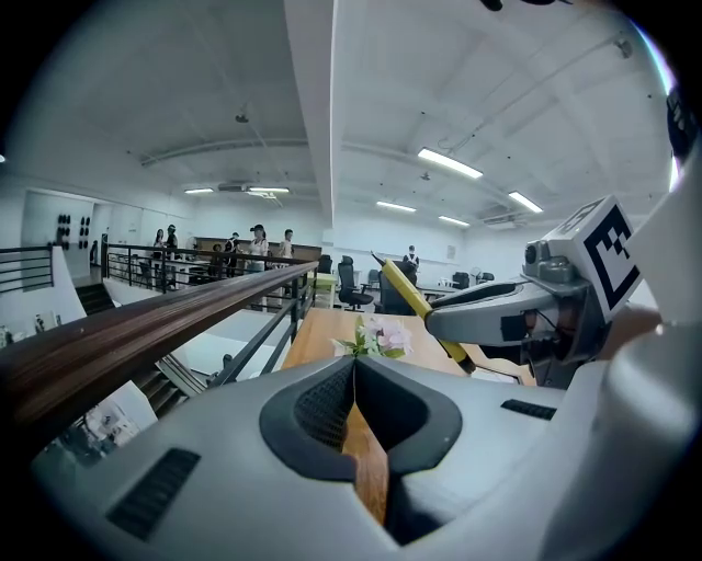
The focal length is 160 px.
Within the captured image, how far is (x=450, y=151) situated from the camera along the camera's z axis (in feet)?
8.84

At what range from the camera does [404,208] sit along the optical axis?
5.25 m

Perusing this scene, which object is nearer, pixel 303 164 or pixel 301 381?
pixel 301 381

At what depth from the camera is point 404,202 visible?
527.5 cm

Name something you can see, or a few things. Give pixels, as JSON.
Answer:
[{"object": "knife", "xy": [410, 300]}]

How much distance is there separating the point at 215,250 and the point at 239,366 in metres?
3.69

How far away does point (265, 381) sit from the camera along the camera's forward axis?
0.210 feet

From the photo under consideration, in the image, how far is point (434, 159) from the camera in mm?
2229

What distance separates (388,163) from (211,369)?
6041 millimetres

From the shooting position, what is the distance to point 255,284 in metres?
0.44

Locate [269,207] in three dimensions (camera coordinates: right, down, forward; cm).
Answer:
(-288.2, -247.1, 523.1)

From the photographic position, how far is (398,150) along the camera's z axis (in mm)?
3047

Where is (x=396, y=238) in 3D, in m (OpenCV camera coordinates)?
(1.623, -1.423, 5.763)

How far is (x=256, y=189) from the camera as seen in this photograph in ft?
14.70

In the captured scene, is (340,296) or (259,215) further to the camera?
(259,215)

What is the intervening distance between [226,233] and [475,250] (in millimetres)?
9302

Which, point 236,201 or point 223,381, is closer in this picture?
point 223,381

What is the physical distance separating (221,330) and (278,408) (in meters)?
3.32
